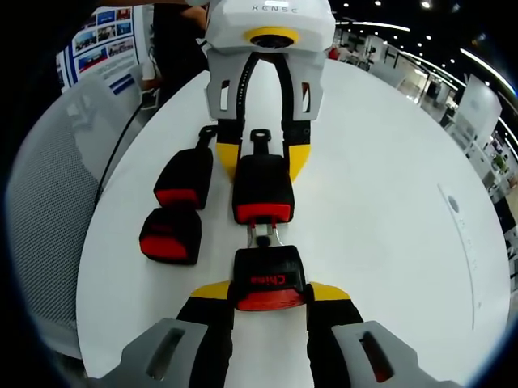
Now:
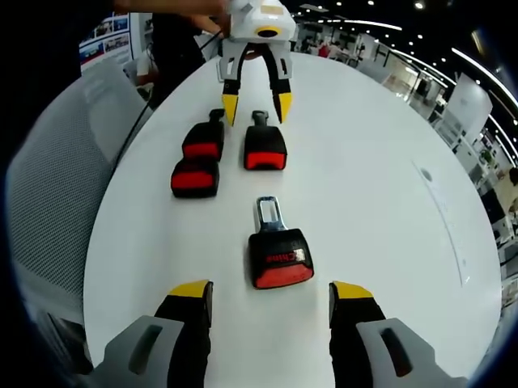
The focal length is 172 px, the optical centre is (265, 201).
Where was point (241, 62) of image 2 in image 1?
moved
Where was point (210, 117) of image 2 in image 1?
[199, 138]
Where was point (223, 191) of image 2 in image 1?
[207, 255]
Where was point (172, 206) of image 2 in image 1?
[148, 267]
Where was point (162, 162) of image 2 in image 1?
[140, 203]
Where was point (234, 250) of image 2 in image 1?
hidden
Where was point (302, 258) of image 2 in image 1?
moved
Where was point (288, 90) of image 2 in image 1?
moved
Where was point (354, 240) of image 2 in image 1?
[369, 315]
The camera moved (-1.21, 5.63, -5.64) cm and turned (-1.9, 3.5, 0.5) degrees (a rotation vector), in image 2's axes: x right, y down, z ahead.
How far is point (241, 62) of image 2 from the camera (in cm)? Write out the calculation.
Match in image 1: it moved, so can't triangulate
Depth: about 18.5 cm
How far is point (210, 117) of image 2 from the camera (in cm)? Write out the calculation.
Match in image 1: (199, 138)
Lens distortion: too large to triangulate
Depth: about 29.0 cm
